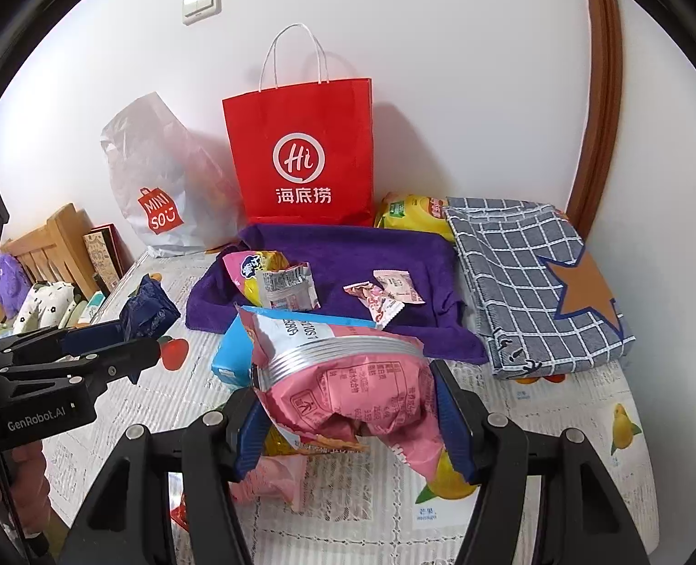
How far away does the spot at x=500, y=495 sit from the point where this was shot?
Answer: 4.3 cm.
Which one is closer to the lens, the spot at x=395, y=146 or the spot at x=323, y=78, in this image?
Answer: The spot at x=323, y=78.
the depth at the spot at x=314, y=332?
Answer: 9.9 cm.
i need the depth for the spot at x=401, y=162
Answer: 50.3 cm.
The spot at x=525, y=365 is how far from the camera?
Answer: 25.0 cm.
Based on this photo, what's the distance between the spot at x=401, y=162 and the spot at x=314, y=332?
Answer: 48.8 cm.
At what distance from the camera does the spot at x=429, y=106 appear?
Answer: 42.5 cm.
